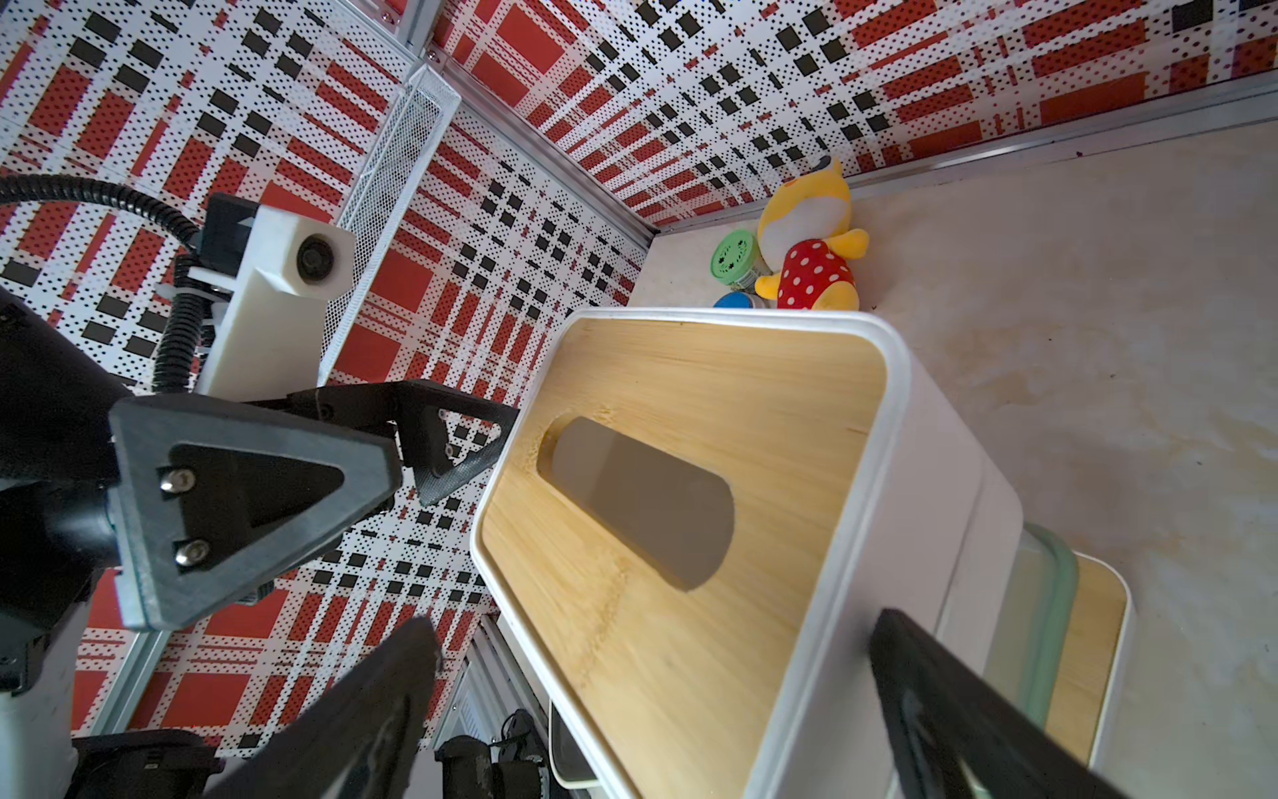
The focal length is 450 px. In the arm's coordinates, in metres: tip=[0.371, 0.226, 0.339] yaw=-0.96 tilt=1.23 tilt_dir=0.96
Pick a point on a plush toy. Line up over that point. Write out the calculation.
Plush toy: at (809, 256)
Spot straight below the gripper: (706, 659)
Gap right in the image ≈ -0.015 m (measured in the arm's xy plane; from this camera angle, the point appears right of the landing spot)
Gap up in the image ≈ 0.363 m
Image right, in the arm's axes = (cos(yaw), sin(yaw)) = (cos(-0.96), sin(-0.96)) = (0.574, -0.819)
Image up, in the arm's axes = (-sin(yaw), cos(yaw)) = (0.819, 0.574)
Move = gap right * image right + gap up * image up = -0.015 * (0.574, -0.819) + 0.363 * (0.819, 0.574) = (0.289, 0.221) m
Target = tip + move = (0.371, 0.226) + (0.289, 0.221) = (0.660, 0.447) m
Length of the move = sqrt(0.289^2 + 0.221^2) = 0.364 m
Already lined up (within 0.02 m)? 0.364 >= 0.02, so no
